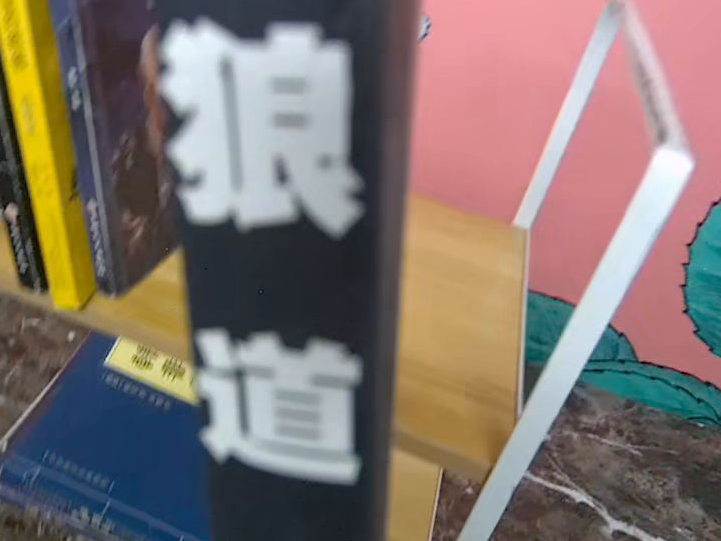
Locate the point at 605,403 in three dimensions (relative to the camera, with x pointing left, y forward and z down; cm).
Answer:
(-22.6, 67.8, 11.4)

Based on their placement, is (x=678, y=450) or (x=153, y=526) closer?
(x=153, y=526)

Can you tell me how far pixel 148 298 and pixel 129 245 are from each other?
0.03m

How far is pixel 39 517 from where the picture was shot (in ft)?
1.51

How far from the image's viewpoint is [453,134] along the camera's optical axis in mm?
616

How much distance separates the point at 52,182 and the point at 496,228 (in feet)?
0.94

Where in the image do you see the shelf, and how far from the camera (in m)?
(461,283), 0.408 m

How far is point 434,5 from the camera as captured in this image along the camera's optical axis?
22.11 inches

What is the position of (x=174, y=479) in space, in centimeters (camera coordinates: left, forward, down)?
(11.8, 42.7, 12.1)

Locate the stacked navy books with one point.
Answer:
(103, 439)

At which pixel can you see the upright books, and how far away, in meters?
(32, 41), 0.247 meters

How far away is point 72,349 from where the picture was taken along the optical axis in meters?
0.57

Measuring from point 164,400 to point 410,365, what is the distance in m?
0.20

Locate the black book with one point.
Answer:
(279, 197)

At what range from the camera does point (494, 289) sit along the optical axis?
0.41 meters

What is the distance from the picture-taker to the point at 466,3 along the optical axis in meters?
0.56

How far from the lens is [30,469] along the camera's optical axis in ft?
1.35

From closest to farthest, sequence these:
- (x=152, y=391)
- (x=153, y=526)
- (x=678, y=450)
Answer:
(x=153, y=526) < (x=152, y=391) < (x=678, y=450)

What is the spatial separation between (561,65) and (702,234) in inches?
7.35

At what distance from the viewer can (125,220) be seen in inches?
12.52
